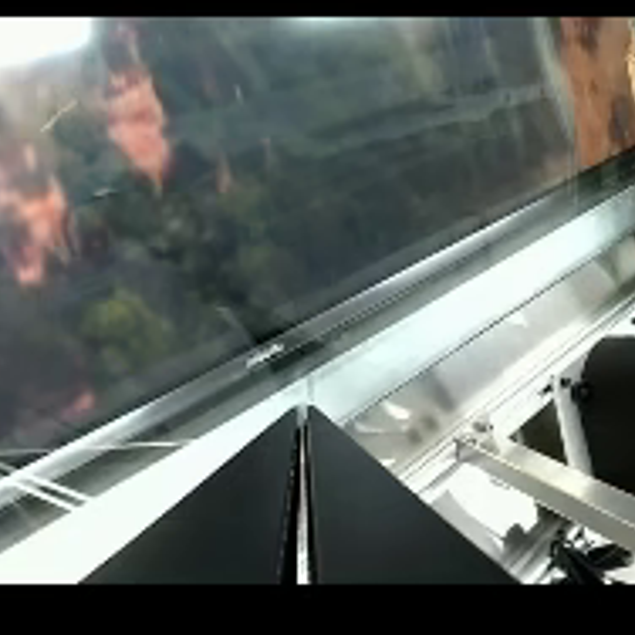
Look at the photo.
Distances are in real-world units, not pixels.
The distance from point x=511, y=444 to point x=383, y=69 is 25.6 centimeters.
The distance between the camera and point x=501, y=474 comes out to 50.5 centimeters.
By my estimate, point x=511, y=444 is 53.6 centimeters from the camera.
